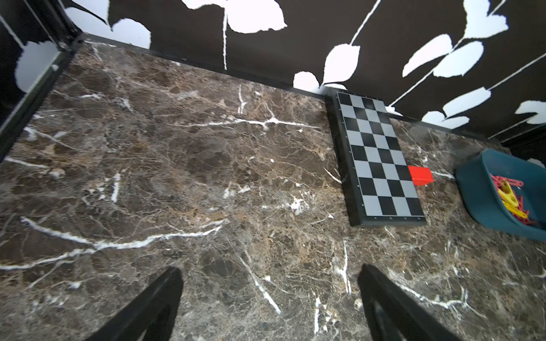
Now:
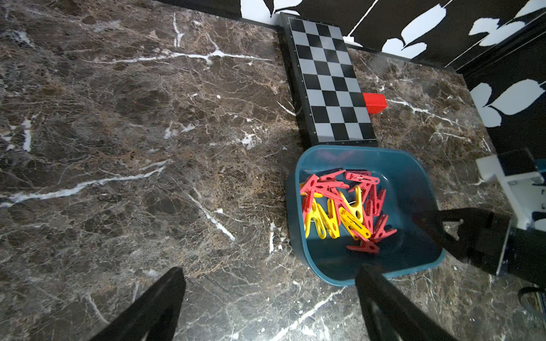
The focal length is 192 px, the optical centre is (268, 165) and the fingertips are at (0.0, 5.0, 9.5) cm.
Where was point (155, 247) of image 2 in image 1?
[206, 312]
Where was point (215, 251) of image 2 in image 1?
[261, 324]
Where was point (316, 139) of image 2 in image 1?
[364, 212]
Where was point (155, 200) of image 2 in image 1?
[210, 260]
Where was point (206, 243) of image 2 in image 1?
[253, 314]
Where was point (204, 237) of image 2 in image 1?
[251, 306]
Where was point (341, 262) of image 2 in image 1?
out of view
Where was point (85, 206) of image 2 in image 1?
[151, 259]
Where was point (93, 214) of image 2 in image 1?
[157, 268]
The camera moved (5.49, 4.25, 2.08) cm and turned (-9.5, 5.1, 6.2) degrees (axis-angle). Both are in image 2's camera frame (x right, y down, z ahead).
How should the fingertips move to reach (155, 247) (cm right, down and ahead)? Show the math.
Match in image 1: (206, 312)
Lens distortion: small
Without the rotation = (206, 312) rotated by (9.5, -5.1, -6.2) degrees = (208, 276)
Shift in x = 208 - 155 = 53 px
Pixels from centre = 208 - 268 = -60 px
Depth = (focal length · move right - pixels from centre · move ahead) / shift = (192 · 5.49 - (-60) · 2.08) / 53 = (1054.08 - (-124.8)) / 53 = 1178.88 / 53 = 22.2 cm
Right of the camera ≈ -12.9 cm
Down from the camera ≈ 9.0 cm
From the fingertips = (right, down, depth) - fingertips = (-12.9, 9.0, 22.2) - (0.0, 5.0, 9.5) = (-12.9, 4.0, 12.7) cm
Is that point where the fingertips would close? no
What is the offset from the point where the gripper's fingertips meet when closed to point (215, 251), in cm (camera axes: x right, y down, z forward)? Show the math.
Match in image 1: (261, 324)
Lens distortion: small
Without the rotation = (261, 324) rotated by (9.5, -5.1, -6.2) degrees = (259, 278)
Shift in x = 259 - 215 = 44 px
Pixels from centre = 259 - 268 = -9 px
Depth = (focal length · move right - pixels from centre · move ahead) / shift = (192 · 5.49 - (-9) · 2.08) / 44 = (1054.08 - (-18.72)) / 44 = 1072.8 / 44 = 24.4 cm
Right of the camera ≈ -6.6 cm
Down from the camera ≈ 10.2 cm
From the fingertips = (right, down, depth) - fingertips = (-6.6, 10.2, 24.4) - (0.0, 5.0, 9.5) = (-6.6, 5.2, 14.9) cm
Is that point where the fingertips would close? no
